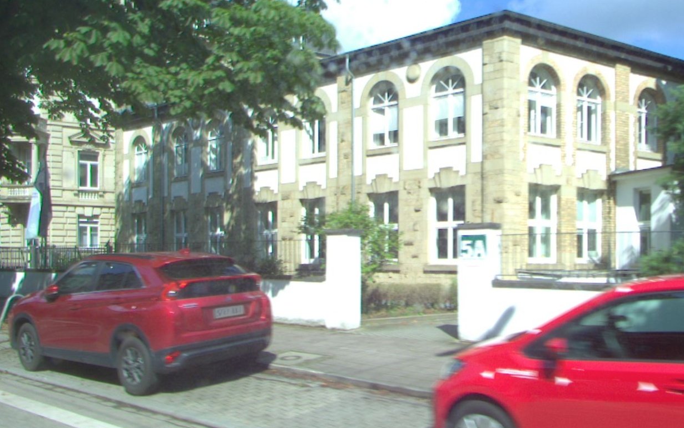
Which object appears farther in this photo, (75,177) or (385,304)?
(75,177)

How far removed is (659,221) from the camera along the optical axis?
15298mm

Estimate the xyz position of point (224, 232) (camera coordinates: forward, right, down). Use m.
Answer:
(23.35, -4.82, 0.75)

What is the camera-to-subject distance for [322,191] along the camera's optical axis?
1961 centimetres

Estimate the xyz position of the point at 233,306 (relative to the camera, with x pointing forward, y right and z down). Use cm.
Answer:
(706, -136, 114)

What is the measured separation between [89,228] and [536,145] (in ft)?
97.7

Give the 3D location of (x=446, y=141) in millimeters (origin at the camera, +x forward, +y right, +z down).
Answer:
(16455, 3197, -2103)

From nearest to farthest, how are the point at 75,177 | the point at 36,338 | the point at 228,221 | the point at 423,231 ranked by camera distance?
1. the point at 36,338
2. the point at 423,231
3. the point at 228,221
4. the point at 75,177

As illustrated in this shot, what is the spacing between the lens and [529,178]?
15.5m

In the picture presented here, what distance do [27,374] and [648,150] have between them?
18439 millimetres

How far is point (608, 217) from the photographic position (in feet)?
54.8

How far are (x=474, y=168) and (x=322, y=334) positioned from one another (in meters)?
7.68

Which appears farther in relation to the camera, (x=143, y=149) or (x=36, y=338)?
(x=143, y=149)

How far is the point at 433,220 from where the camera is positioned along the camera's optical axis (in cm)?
1683

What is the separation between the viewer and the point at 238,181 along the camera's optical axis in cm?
2242

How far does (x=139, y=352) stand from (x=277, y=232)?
14746 millimetres

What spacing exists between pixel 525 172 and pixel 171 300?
38.5 feet

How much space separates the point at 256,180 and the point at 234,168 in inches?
47.2

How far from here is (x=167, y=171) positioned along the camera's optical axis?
2581 cm

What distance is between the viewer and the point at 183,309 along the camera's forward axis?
6.53 m

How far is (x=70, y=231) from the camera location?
1399 inches

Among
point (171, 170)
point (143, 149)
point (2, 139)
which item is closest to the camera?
point (2, 139)

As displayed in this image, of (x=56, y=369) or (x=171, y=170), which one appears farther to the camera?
(x=171, y=170)
